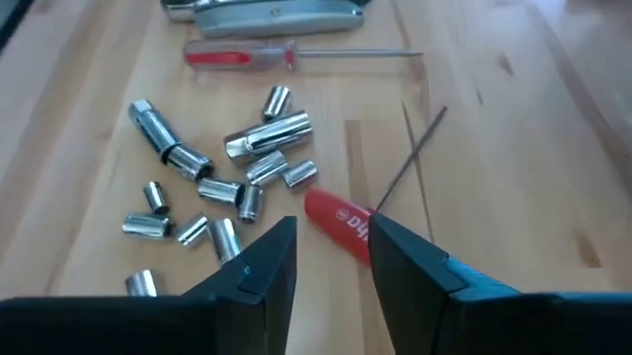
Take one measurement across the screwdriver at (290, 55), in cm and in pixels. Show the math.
Real size ≈ 16.2 cm
Opposite edges: (184, 54), (386, 57)
Apparent size = sqrt((386 - 184)^2 + (57 - 54)^2) = 202 px
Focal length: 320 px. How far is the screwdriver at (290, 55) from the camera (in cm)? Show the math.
Depth = focal length * real size / apparent size = 320 * 16.2 / 202 = 25.7 cm
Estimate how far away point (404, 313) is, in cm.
7.7
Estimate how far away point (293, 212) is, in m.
0.201
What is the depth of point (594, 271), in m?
0.170
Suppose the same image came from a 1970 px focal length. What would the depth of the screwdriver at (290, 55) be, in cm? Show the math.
Depth = focal length * real size / apparent size = 1970 * 16.2 / 202 = 158.0 cm
